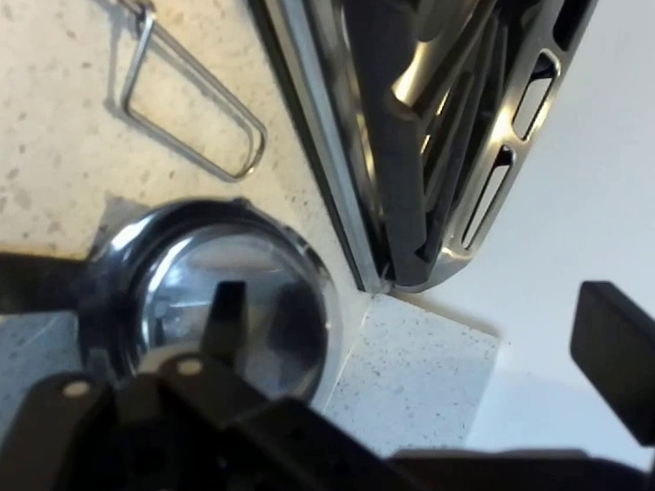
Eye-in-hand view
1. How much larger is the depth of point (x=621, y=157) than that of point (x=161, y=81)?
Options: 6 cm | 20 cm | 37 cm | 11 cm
37 cm
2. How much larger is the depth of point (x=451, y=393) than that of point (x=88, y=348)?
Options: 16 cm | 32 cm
32 cm
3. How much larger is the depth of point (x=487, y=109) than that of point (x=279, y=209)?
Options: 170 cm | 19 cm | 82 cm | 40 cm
19 cm
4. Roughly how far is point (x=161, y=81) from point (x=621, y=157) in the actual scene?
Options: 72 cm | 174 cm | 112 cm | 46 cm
46 cm
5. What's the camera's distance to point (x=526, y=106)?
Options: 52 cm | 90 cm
52 cm
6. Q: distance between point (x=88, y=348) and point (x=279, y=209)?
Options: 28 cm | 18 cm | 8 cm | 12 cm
12 cm
